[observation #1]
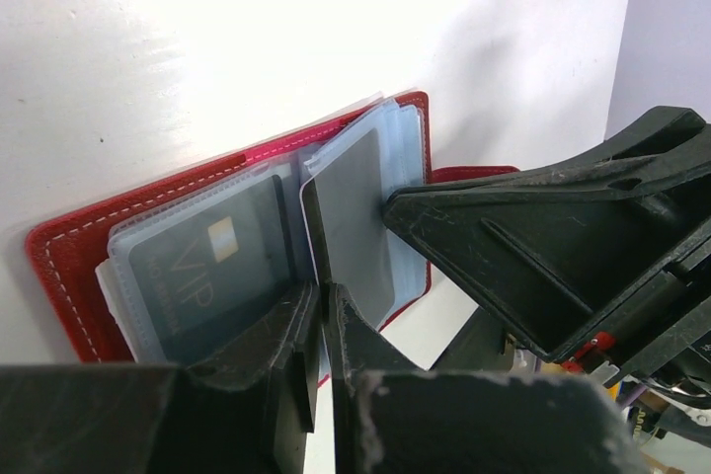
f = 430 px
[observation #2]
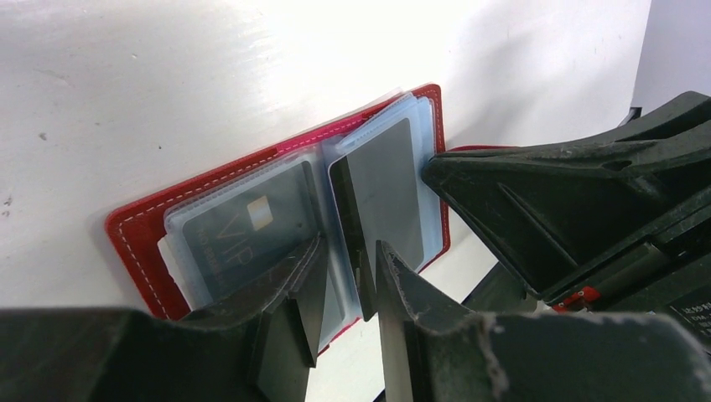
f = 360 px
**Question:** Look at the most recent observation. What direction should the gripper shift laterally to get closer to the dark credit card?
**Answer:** left

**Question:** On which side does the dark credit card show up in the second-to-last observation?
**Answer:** left

